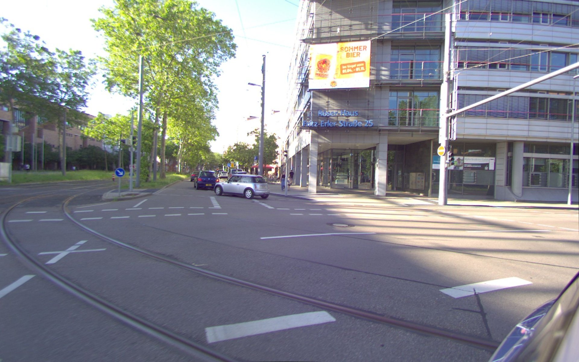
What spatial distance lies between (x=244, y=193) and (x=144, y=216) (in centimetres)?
828

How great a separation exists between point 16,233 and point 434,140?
24.5 meters

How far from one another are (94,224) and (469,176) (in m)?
24.8

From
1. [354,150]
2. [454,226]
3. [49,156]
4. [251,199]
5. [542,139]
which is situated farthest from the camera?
[49,156]

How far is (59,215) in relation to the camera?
9541 mm

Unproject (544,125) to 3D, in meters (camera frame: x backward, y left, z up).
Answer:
(-21.03, -18.18, 3.52)

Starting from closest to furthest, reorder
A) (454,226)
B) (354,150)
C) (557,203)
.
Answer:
(454,226)
(557,203)
(354,150)

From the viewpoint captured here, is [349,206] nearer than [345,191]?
Yes

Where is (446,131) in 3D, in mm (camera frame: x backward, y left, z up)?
(-18591, -9986, 2761)

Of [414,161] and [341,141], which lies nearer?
[341,141]

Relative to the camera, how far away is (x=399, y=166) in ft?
92.0

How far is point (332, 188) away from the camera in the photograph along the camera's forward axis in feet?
92.1

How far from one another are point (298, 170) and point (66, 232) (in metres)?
29.6

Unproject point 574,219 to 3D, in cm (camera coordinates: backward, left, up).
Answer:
(-1189, -1147, -161)

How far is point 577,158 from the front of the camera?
2301 centimetres

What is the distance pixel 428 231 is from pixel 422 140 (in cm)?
1696

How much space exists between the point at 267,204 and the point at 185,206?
13.1 feet

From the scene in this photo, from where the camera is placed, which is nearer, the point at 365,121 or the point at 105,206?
the point at 105,206

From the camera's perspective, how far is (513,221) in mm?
10938

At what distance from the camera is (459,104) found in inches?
825

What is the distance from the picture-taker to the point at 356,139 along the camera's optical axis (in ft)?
75.4

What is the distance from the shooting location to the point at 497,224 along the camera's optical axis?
984 cm

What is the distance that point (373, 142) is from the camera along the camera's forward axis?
22719 millimetres
